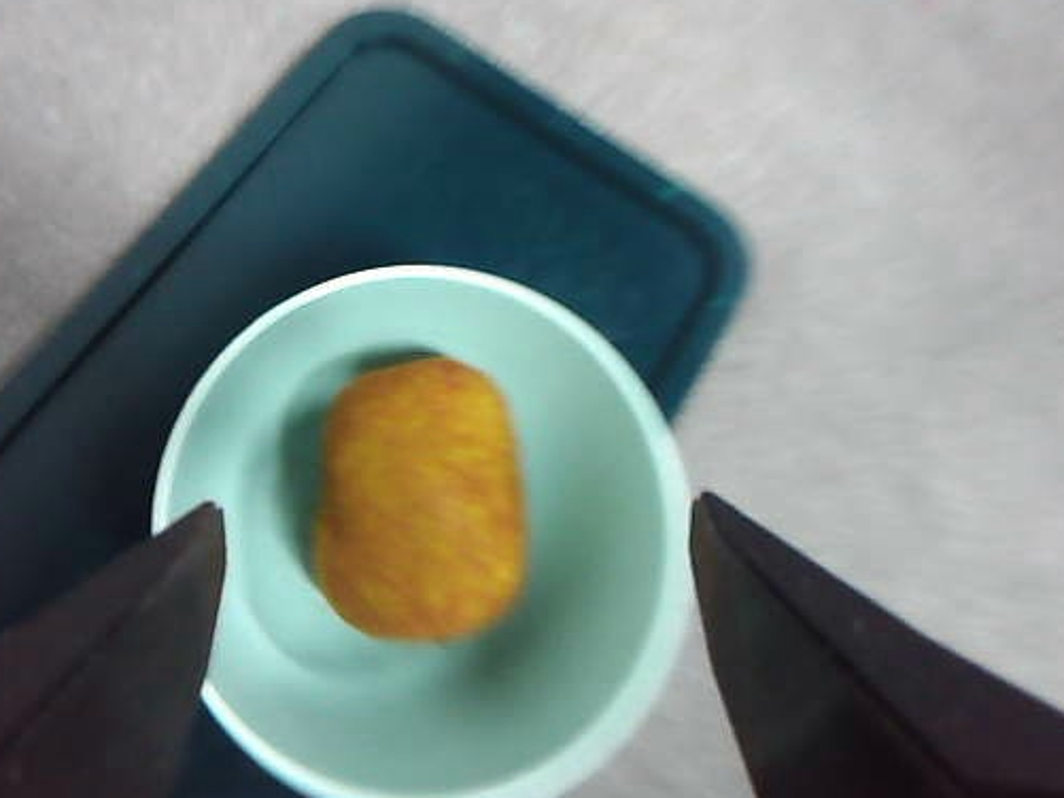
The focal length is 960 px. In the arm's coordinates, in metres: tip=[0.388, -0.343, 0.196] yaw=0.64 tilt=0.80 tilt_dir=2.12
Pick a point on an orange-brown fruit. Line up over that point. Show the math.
Orange-brown fruit: pixel (419, 499)
Going straight down, the gripper lands at: (422, 630)
Offset right in the picture ≈ -0.002 m
Offset up in the picture ≈ 0.029 m
Picture right, in the arm's axes = (cos(yaw), sin(yaw)) = (cos(0.64), sin(0.64)) = (0.802, 0.597)
Picture up, in the arm's axes = (-sin(yaw), cos(yaw)) = (-0.597, 0.802)
Move = offset right × picture right + offset up × picture up = -0.002 × (0.802, 0.597) + 0.029 × (-0.597, 0.802) = (-0.019, 0.022) m
Target = tip + move = (0.388, -0.343) + (-0.019, 0.022) = (0.369, -0.321) m
Length of the move = √((-0.019)² + 0.022²) = 0.029 m
Lined up before moving (within 0.02 m)? 0.029 ≥ 0.02, so no
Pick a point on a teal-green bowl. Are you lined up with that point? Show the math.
Teal-green bowl: pixel (608, 631)
Going straight down, the gripper lands at: (422, 630)
Offset right in the picture ≈ 0.044 m
Offset up in the picture ≈ 0.000 m
Picture right, in the arm's axes = (cos(yaw), sin(yaw)) = (cos(0.64), sin(0.64)) = (0.802, 0.597)
Picture up, in the arm's axes = (-sin(yaw), cos(yaw)) = (-0.597, 0.802)
Move = offset right × picture right + offset up × picture up = 0.044 × (0.802, 0.597) + 0.000 × (-0.597, 0.802) = (0.035, 0.026) m
Target = tip + move = (0.388, -0.343) + (0.035, 0.026) = (0.423, -0.317) m
Length of the move = √(0.035² + 0.026²) = 0.044 m
Lined up (within 0.02 m)? 0.044 ≥ 0.02, so no
